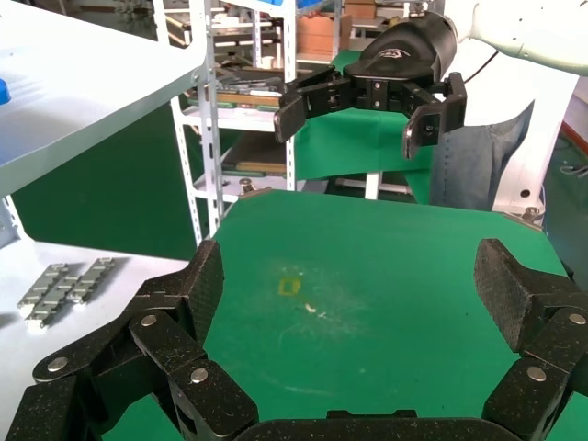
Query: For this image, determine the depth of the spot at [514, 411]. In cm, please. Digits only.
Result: 7.3
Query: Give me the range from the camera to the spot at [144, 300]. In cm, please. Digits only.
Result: 12.1
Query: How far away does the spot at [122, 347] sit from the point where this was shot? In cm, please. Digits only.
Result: 10.8
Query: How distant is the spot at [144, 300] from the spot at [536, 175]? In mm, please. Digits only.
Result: 1769
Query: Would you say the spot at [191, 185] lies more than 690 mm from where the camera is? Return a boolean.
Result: true
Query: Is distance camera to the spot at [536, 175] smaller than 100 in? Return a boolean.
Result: true
